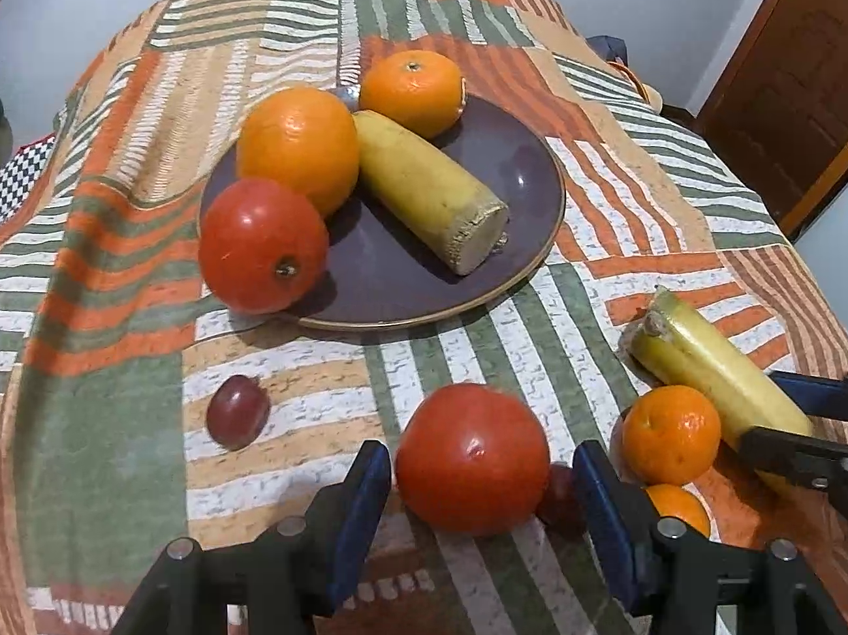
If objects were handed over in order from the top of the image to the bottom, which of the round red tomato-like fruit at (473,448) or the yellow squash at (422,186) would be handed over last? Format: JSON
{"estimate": "the round red tomato-like fruit"}

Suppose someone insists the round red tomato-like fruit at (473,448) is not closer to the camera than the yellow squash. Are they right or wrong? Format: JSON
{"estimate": "wrong"}

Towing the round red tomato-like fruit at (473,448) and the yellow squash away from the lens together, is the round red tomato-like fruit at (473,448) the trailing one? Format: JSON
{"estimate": "yes"}

